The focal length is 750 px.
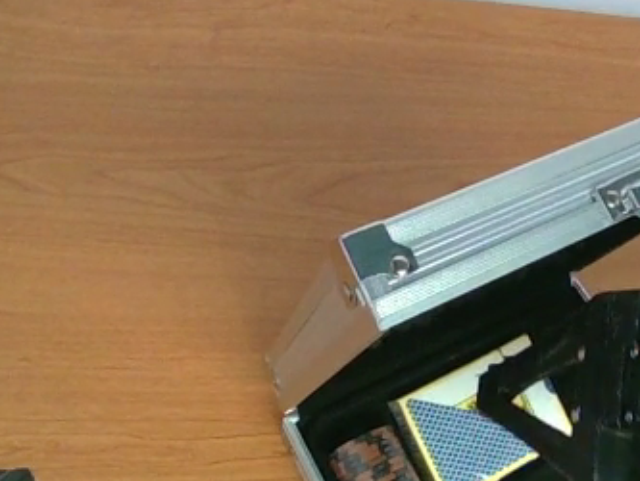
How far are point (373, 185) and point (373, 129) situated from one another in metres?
0.05

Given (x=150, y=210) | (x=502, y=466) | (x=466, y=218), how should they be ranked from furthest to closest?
(x=150, y=210), (x=502, y=466), (x=466, y=218)

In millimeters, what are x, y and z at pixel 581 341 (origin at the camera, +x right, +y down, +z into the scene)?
(95, 37, 266)

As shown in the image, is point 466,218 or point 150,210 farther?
point 150,210

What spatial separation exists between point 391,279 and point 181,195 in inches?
12.29

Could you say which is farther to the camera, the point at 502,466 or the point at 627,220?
the point at 502,466

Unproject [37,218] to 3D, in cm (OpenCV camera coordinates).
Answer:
(-17.7, -1.4, 48.8)

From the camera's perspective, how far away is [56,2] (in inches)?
22.82

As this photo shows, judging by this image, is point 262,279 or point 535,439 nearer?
point 535,439

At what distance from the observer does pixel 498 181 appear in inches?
9.25

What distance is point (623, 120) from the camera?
1.919 ft

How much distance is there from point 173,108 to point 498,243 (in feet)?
1.20

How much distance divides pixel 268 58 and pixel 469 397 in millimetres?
298

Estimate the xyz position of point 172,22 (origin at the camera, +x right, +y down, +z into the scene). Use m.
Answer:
(-0.112, -0.166, 0.582)

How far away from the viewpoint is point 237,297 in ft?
1.56

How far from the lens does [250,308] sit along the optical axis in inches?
18.59

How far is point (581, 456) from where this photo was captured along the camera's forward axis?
0.24 metres

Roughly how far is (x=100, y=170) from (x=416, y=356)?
0.24m

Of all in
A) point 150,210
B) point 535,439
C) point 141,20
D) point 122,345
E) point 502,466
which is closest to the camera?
point 535,439

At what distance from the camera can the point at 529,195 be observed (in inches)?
9.25

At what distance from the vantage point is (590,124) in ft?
1.90

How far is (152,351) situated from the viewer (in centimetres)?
45.2

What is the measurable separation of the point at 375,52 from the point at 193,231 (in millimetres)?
212
